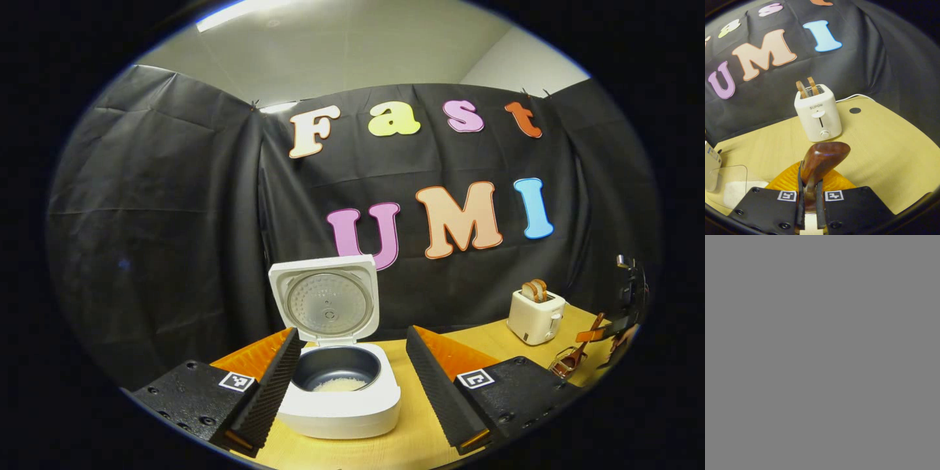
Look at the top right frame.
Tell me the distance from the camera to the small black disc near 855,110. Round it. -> 50 cm.
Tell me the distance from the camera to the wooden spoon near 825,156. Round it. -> 7 cm.
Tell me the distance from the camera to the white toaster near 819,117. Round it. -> 31 cm.
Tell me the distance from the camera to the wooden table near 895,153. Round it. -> 23 cm.
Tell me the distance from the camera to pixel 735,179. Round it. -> 24 cm.
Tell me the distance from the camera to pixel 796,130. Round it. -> 49 cm.
